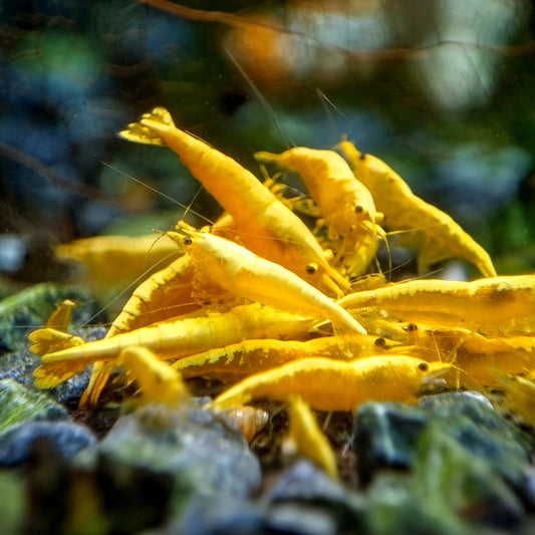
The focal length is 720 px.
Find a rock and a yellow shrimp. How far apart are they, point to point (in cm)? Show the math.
Rock: pixel (442, 465), depth ≈ 4.1 cm
Yellow shrimp: pixel (170, 339), depth ≈ 5.9 cm
Difference in the image plane ≈ 1.9 cm
Depth difference = 5.9 - 4.1 = 1.8 cm
Total distance = √(difference in the image plane² + depth difference²) = √(1.9² + 1.8²) = 2.6 cm
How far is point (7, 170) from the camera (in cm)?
7.8
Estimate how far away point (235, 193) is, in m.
0.067
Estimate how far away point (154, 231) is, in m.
0.072
